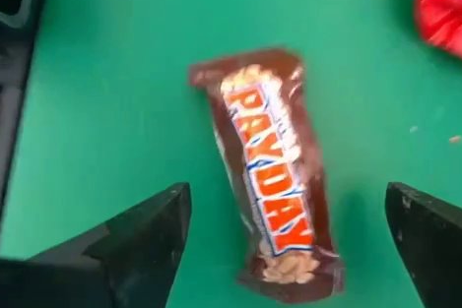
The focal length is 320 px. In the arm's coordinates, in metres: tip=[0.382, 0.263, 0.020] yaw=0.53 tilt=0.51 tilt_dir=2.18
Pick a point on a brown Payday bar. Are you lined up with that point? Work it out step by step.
Brown Payday bar: at (270, 175)
Where the gripper would land: (289, 198)
Offset right in the image ≈ -0.007 m
Offset up in the image ≈ 0.009 m
Image right, in the arm's axes = (cos(yaw), sin(yaw)) = (cos(0.53), sin(0.53)) = (0.863, 0.506)
Image up, in the arm's axes = (-sin(yaw), cos(yaw)) = (-0.506, 0.863)
Move = offset right · image right + offset up · image up = -0.007 · (0.863, 0.506) + 0.009 · (-0.506, 0.863) = (-0.011, 0.004) m
Target = tip + move = (0.382, 0.263) + (-0.011, 0.004) = (0.371, 0.267) m
Distance to move = √((-0.011)² + 0.004²) = 0.012 m
Lined up (within 0.02 m)? 0.012 < 0.02, so yes
